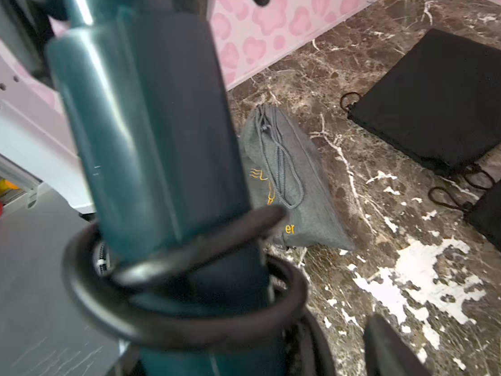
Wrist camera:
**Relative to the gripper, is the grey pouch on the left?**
No

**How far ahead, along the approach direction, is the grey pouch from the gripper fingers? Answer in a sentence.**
For the fingertips to be even with the grey pouch, the arm must advance 0.276 metres.

